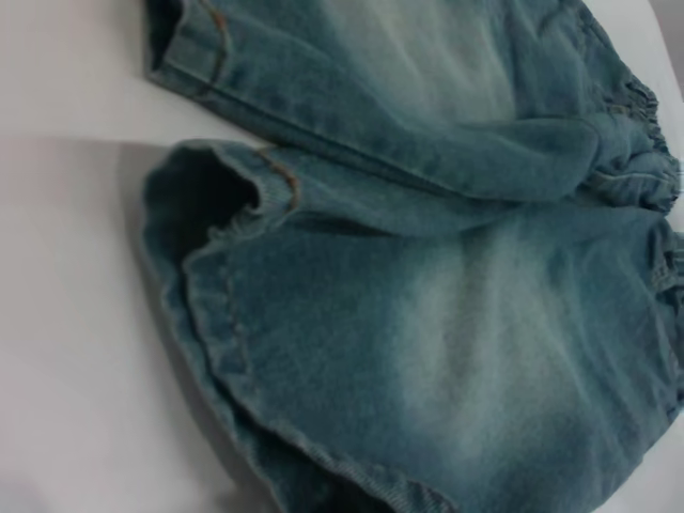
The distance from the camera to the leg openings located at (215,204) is 0.20m.
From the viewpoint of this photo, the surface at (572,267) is 0.40m away.
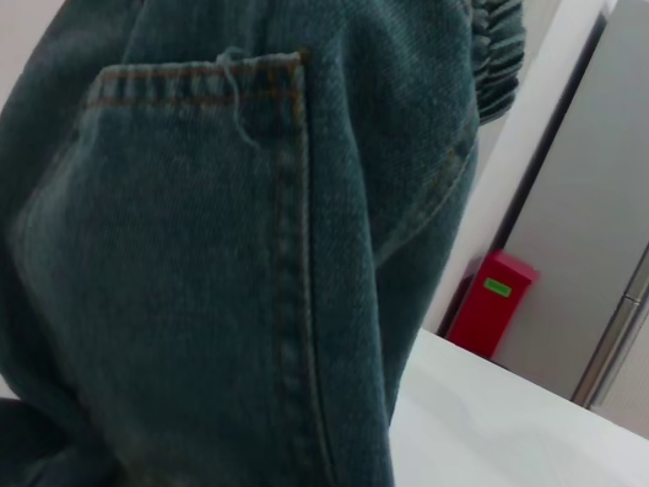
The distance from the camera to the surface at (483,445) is 0.45m.
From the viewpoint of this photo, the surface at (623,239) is 1.57m away.
